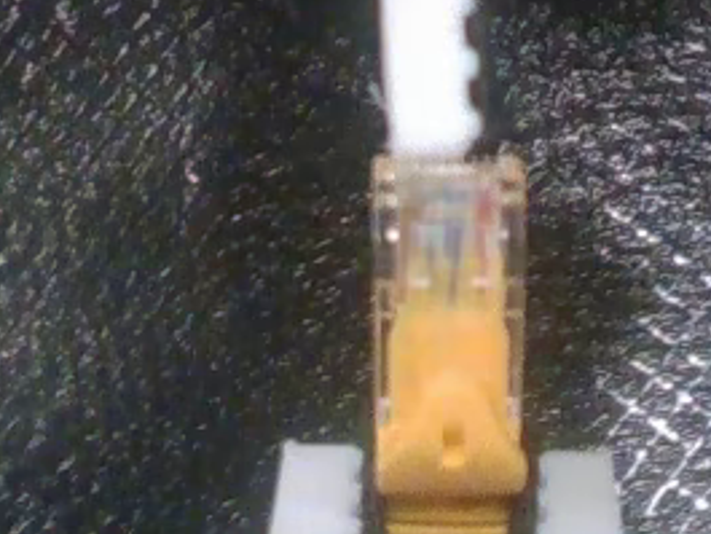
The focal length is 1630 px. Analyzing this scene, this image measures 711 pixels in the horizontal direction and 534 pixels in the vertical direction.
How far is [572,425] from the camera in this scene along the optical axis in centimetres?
40.2

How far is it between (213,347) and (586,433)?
0.309 feet

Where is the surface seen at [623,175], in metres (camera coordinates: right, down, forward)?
(0.066, -0.022, 0.401)

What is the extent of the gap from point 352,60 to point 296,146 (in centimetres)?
2.6

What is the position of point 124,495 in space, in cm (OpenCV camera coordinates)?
(-5.6, 5.5, 41.2)

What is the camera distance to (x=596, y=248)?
0.401 m

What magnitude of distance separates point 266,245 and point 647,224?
9.5 centimetres

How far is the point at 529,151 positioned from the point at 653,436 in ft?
0.248

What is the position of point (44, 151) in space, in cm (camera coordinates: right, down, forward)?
(-7.8, -2.9, 41.5)

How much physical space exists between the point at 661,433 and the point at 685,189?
0.197 feet

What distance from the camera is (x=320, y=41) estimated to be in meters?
0.407

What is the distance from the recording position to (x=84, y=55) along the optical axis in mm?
413

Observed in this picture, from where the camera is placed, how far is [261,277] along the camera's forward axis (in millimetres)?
409

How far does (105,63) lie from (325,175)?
0.062 metres

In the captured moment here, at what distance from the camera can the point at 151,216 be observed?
1.351 feet

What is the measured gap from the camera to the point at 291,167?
0.408 m

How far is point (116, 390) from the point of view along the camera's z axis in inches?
16.24

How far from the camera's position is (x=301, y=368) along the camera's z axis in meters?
0.409
